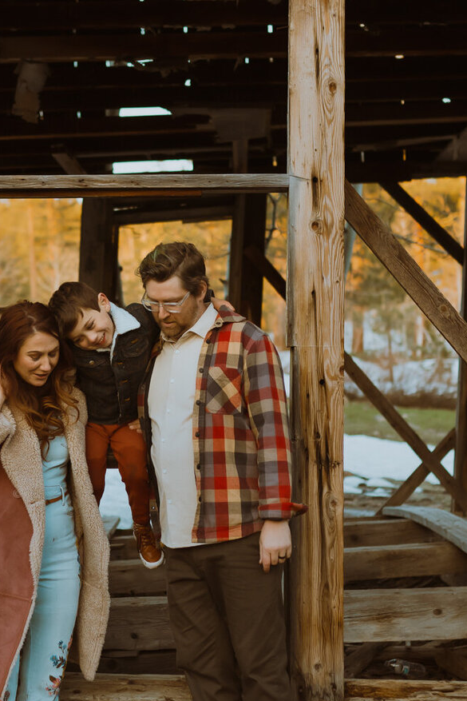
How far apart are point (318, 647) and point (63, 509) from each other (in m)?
1.26

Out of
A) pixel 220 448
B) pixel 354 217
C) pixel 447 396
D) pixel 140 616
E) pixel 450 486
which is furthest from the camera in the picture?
pixel 447 396

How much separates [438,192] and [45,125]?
1790 cm

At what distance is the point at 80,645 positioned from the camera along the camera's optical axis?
409cm

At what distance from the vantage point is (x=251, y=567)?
3923 millimetres

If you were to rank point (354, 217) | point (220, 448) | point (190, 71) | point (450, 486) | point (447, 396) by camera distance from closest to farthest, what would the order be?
point (220, 448) < point (354, 217) < point (190, 71) < point (450, 486) < point (447, 396)

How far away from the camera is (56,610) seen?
3.95 meters

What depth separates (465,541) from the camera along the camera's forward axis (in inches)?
275

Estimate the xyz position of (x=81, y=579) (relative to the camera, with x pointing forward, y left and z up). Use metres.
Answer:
(4.09, 0.59, -0.89)

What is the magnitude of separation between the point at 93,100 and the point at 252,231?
1.96 metres

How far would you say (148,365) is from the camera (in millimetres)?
4071

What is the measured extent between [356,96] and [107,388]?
406 centimetres

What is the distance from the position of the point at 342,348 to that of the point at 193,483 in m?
0.95

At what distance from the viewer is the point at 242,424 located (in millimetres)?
3956

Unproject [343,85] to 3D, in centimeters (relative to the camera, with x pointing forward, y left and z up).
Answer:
(445, -44, 107)

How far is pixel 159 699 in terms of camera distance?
440 centimetres

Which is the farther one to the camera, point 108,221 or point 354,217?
point 108,221

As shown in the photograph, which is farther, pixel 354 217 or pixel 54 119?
pixel 54 119

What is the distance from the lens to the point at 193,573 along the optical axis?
4.03 meters

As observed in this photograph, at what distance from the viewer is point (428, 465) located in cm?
889

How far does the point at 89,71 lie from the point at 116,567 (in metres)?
3.14

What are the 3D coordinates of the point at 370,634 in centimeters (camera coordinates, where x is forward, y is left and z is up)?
(558, -71, -148)

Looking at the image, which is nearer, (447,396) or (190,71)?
(190,71)
